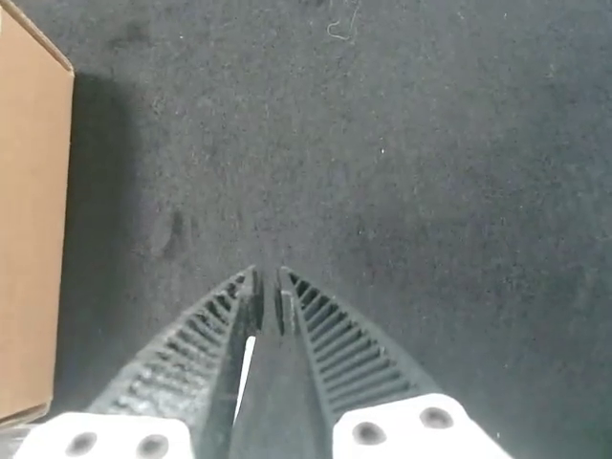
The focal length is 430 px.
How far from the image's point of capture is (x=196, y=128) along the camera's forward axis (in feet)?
0.640

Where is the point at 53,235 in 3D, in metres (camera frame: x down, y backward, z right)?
(0.005, -0.183, -0.104)

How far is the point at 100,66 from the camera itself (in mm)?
204

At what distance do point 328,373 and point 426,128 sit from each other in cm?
13.0

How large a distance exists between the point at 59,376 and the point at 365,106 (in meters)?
0.173

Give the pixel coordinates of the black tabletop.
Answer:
(429, 142)

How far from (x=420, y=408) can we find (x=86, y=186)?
171mm

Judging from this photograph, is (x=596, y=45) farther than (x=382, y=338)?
Yes

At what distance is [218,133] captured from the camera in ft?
0.637

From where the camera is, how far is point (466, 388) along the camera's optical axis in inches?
6.63

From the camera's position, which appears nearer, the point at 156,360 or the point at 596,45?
the point at 156,360

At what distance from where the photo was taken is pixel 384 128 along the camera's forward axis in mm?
190

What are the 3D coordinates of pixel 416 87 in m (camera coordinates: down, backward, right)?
(-0.060, -0.192, 0.051)

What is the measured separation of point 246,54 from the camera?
20.0cm

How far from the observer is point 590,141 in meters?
0.182

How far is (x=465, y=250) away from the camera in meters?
0.178

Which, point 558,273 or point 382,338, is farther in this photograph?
point 558,273

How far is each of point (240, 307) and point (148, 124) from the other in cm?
11.9
